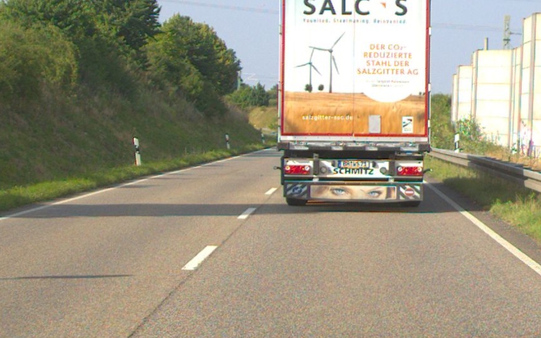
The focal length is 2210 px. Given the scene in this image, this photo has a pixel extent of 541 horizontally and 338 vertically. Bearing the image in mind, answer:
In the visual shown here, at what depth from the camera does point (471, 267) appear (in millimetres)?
23238

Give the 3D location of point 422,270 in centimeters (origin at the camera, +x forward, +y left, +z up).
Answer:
(2256, -155, -103)

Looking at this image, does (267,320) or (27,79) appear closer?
(267,320)

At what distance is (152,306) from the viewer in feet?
59.5

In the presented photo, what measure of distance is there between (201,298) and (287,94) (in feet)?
56.7

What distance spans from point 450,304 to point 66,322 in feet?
11.7

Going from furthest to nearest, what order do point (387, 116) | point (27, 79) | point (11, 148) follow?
point (27, 79), point (11, 148), point (387, 116)

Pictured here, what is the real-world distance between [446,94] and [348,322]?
62.8ft

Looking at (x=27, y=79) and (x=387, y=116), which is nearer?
(x=387, y=116)

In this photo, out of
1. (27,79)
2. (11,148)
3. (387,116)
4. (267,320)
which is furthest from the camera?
(27,79)

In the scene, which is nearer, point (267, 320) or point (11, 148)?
point (267, 320)

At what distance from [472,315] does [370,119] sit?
18881mm

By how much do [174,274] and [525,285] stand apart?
3.45 meters

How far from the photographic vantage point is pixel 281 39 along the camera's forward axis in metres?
36.1

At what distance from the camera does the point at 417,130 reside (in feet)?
119

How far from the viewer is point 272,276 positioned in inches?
855

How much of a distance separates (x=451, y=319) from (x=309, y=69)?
19.1 metres

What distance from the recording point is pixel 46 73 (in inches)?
2958

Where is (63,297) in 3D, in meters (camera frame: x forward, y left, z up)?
(18.85, 1.75, -1.08)

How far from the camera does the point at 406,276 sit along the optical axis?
21.6m

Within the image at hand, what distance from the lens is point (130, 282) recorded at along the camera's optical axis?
20.5m

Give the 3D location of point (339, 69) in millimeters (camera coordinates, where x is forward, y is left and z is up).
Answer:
(36044, -1111, 1610)

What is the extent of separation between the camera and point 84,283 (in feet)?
67.2
